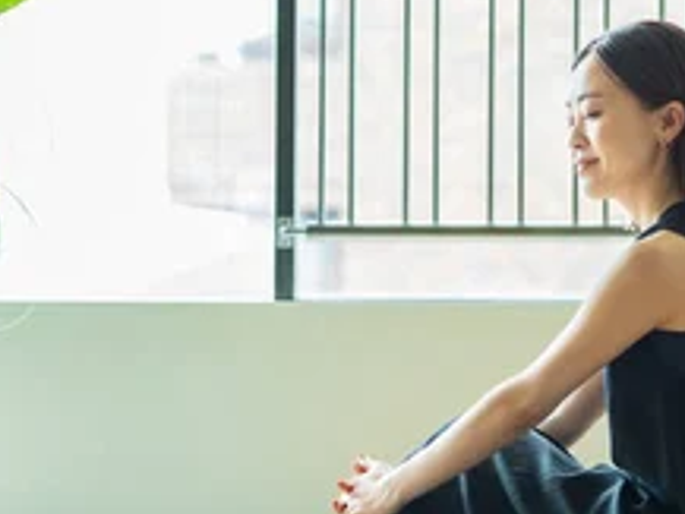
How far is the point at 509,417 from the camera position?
10.5ft

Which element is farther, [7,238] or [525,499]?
[7,238]

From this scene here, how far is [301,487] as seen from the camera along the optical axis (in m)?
4.57

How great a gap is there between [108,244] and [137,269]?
0.25 feet

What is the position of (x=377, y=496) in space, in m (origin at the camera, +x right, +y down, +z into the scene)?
(0.05, 0.34, 3.26)

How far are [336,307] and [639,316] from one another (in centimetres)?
145

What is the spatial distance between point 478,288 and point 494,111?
1.22ft

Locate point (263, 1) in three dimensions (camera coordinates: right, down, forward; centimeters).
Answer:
(-16, -53, 480)

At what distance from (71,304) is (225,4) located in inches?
28.0

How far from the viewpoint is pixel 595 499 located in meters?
3.22

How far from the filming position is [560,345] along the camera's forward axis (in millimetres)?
3182

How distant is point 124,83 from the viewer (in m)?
4.79

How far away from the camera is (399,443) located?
179 inches

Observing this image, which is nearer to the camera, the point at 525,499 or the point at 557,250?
the point at 525,499

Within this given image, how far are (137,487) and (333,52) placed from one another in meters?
0.98

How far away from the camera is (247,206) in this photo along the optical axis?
188 inches

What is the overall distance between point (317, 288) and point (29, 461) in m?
0.67

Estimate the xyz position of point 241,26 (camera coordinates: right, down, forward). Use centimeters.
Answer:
(-21, -48, 480)

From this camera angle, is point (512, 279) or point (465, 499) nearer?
point (465, 499)

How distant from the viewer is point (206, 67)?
4.81 metres

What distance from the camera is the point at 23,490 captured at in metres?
4.58
